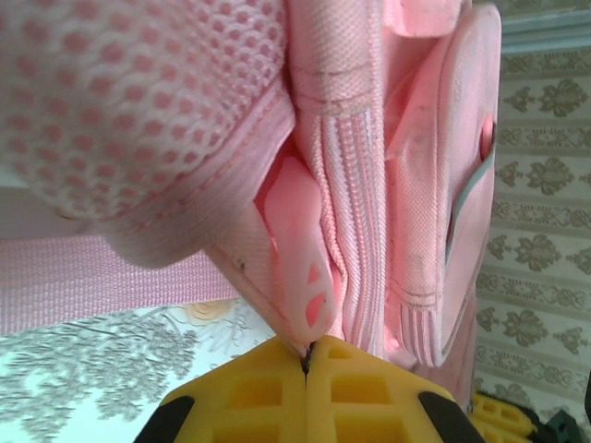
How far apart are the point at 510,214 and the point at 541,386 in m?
0.311

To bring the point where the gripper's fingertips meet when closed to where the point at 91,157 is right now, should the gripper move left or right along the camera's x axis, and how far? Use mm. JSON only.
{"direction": "left", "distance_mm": 30}

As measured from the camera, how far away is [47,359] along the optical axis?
0.387 feet

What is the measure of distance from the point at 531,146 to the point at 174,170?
766mm

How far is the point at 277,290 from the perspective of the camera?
0.070 m

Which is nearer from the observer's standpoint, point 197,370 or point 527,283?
point 197,370

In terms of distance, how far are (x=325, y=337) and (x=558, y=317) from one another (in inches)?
28.26

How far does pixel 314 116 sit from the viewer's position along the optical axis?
0.064 metres

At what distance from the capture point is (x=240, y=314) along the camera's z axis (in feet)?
0.661

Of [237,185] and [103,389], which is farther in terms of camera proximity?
[103,389]

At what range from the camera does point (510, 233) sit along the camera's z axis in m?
0.671

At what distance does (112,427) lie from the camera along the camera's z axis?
142mm

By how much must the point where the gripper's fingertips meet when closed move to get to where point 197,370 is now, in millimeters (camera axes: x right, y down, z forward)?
(-52, 40, 85)

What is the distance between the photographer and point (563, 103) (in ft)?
2.091

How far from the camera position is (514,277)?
0.663 meters

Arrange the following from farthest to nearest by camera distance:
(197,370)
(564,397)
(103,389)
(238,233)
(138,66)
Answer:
(564,397), (197,370), (103,389), (238,233), (138,66)

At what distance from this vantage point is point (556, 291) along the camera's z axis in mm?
628

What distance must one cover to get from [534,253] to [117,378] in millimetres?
713

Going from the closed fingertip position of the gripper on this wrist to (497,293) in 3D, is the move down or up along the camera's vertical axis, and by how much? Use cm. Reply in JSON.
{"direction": "down", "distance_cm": 10.2}

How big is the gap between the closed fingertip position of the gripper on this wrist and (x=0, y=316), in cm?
8.9

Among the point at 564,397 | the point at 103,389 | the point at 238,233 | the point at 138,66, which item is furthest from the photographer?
the point at 564,397

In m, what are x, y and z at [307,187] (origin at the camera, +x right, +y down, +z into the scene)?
(0.002, -0.007, 0.069)

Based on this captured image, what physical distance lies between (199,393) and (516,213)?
73.8 centimetres

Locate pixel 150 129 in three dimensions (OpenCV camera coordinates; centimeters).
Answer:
(-2.0, -1.3, 4.9)

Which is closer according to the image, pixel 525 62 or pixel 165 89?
pixel 165 89

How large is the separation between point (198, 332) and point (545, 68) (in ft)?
2.533

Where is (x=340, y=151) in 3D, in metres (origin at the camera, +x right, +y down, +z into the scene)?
(0.008, -0.013, 0.068)
